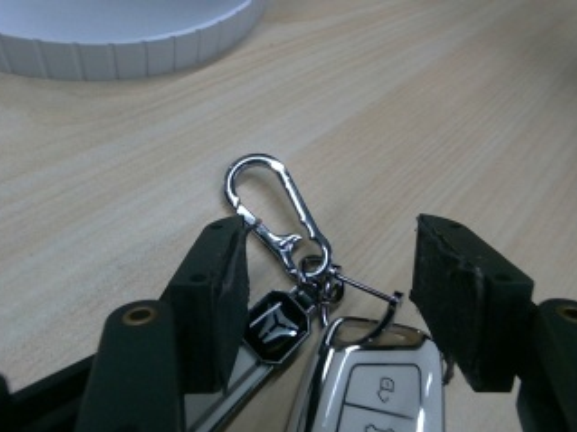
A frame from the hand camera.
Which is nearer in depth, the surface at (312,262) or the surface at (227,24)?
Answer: the surface at (312,262)
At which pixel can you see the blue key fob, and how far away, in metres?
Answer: no blue key fob visible
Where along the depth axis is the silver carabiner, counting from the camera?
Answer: 0.129 m
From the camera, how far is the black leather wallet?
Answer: black leather wallet not visible
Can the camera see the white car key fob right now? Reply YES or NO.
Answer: YES
